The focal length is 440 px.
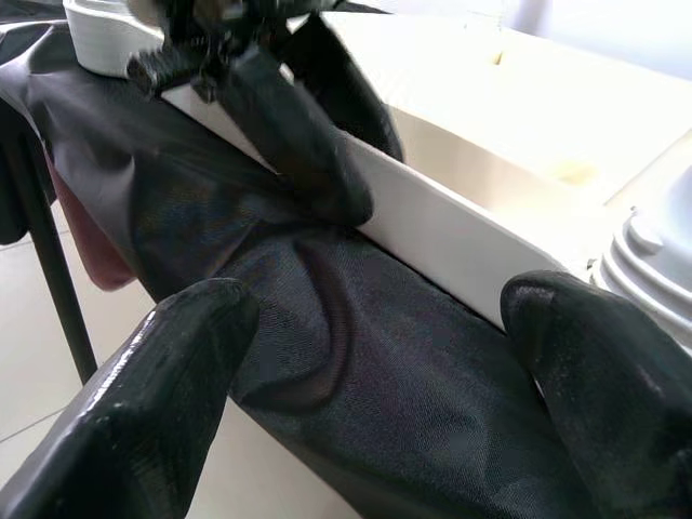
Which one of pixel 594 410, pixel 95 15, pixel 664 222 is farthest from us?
pixel 95 15

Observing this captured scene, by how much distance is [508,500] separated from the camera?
0.114 meters

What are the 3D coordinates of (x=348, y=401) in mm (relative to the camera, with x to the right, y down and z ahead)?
(1, 47, 139)

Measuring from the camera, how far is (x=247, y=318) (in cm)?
9.7

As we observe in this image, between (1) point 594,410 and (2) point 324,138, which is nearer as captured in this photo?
(1) point 594,410

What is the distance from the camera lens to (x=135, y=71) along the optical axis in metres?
0.133

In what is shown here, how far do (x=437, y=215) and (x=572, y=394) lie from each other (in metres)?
0.088

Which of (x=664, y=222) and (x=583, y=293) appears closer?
(x=583, y=293)

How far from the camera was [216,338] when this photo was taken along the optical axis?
0.260ft

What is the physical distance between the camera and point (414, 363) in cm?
14.4

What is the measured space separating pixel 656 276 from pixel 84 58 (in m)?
0.343

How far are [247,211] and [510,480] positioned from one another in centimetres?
14.6

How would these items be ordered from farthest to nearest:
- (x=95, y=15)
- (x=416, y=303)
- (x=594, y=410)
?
(x=95, y=15), (x=416, y=303), (x=594, y=410)

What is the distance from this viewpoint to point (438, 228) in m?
0.158

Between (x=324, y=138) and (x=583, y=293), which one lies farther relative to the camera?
(x=324, y=138)

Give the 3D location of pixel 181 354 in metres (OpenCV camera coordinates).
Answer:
(-0.025, 0.015, 0.067)

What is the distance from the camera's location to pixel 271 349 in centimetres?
15.4

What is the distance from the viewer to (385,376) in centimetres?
14.2

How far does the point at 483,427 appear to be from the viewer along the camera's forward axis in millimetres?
127

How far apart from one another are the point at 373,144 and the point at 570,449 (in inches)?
5.41

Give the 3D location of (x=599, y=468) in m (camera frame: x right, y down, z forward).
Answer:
(0.041, 0.034, 0.069)

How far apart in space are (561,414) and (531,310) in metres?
0.021
